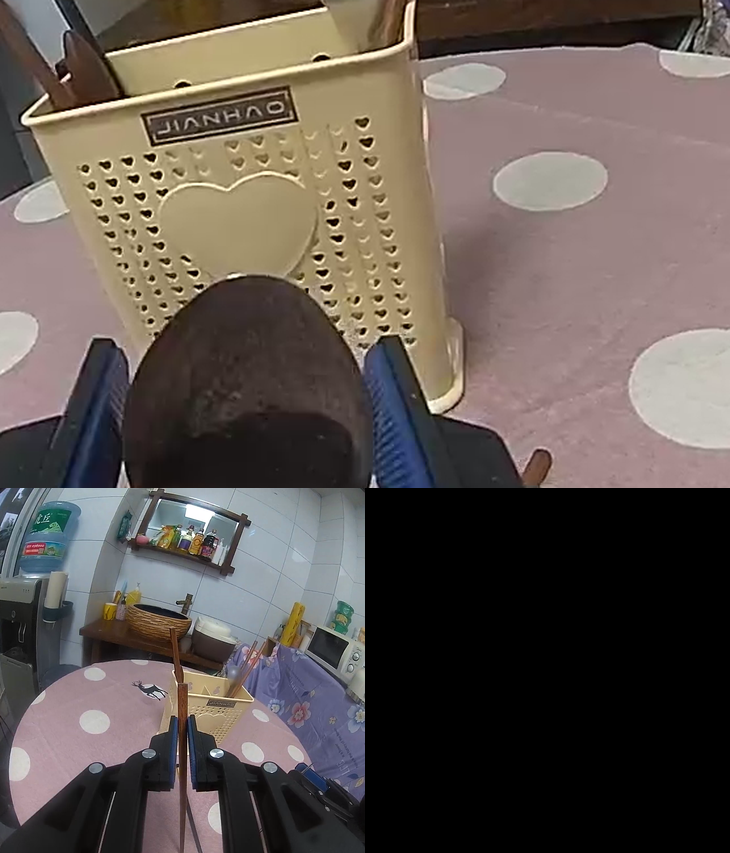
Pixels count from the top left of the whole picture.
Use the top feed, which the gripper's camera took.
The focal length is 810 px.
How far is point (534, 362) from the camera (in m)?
0.321
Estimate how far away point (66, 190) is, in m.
0.299
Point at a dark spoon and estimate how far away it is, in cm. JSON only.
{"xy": [242, 437], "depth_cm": 10.3}
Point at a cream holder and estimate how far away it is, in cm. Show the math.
Pixel: (248, 214)
Endpoints: (90, 253), (434, 202)
Span in the image = √((434 − 90)² + (253 − 202)²) = 348 px
Actual span ≈ 13.2 cm
Distance = focal length × actual span ÷ span in the image = 810 × 13.2 ÷ 348 = 30.7 cm
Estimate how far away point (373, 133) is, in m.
0.262
